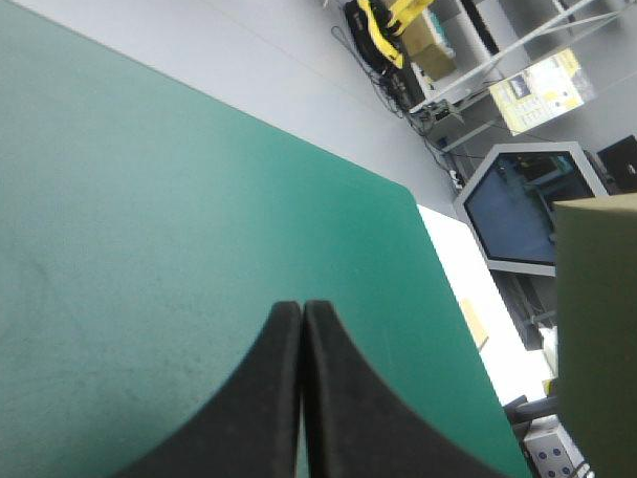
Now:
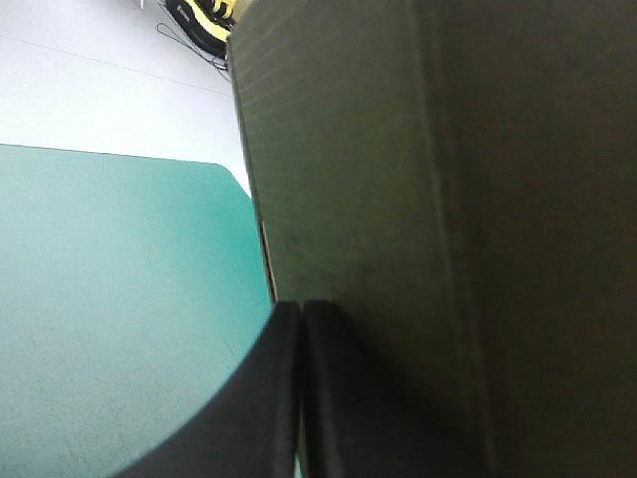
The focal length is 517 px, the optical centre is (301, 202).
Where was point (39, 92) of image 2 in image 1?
[224, 61]
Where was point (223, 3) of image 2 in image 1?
[398, 21]
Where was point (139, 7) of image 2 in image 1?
[322, 6]
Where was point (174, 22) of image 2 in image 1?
[347, 28]
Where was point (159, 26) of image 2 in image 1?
[334, 28]
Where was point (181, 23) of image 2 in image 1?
[353, 30]
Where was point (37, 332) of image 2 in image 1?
hidden
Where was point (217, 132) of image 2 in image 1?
[356, 142]
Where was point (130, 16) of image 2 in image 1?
[311, 11]
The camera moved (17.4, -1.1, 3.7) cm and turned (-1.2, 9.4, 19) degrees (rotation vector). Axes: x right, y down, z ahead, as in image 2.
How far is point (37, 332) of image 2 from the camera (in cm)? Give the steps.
Match in image 1: hidden, so can't triangulate
Depth by eye ≈ 49.3 cm
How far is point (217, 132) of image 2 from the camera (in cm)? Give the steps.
Match in image 1: (356, 142)
Lens distortion: small
Without the rotation = (356, 142) rotated by (1.2, -9.4, -19) degrees = (248, 131)
Shift in x = 248 - 217 = 31 px
Pixels from centre = 248 - 301 = -53 px
Depth = (focal length · move right - pixels from centre · move ahead) / shift = (517 · 17.4 - (-53) · 3.7) / 31 = (8995.8 - (-196.1)) / 31 = 9191.9 / 31 = 296.5 cm
